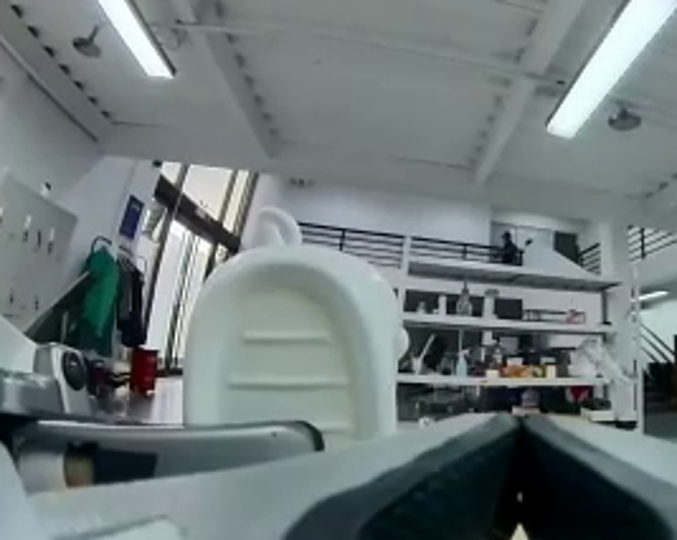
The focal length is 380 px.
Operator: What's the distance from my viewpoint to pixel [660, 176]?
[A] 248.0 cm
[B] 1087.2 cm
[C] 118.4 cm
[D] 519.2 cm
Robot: [A]
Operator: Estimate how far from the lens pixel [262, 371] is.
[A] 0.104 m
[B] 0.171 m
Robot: [B]
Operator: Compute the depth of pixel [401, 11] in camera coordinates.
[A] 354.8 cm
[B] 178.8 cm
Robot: [B]
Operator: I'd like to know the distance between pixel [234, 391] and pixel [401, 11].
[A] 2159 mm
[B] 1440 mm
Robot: [A]
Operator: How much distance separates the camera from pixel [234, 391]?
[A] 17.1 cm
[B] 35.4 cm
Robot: [A]
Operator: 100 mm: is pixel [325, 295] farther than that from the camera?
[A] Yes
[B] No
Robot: [A]
